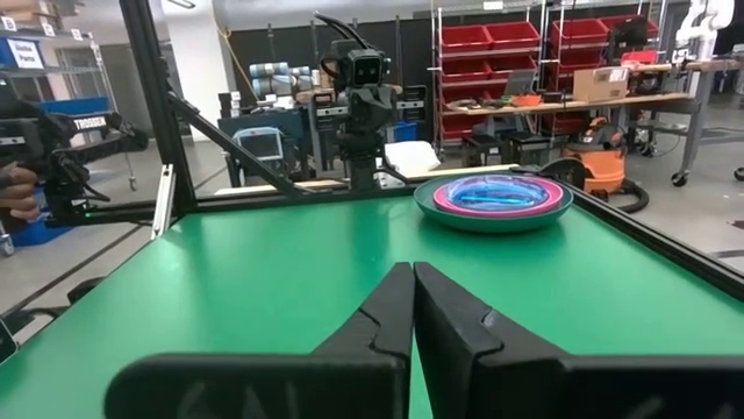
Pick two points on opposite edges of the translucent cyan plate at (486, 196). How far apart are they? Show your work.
True span ≈ 19.1 cm
Opposite edges: (434, 196), (562, 196)
Span in pixels = 562 − 434 = 128 px
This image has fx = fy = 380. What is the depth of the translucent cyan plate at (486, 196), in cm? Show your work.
Depth = focal length × true span ÷ span in pixels = 380 × 19.1 ÷ 128 = 56.7 cm
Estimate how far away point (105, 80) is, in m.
3.830
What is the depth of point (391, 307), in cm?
7.5
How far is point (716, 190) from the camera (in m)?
2.732
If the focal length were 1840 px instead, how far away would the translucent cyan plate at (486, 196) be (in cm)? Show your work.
Depth = focal length × true span ÷ span in pixels = 1840 × 19.1 ÷ 128 = 274.6 cm
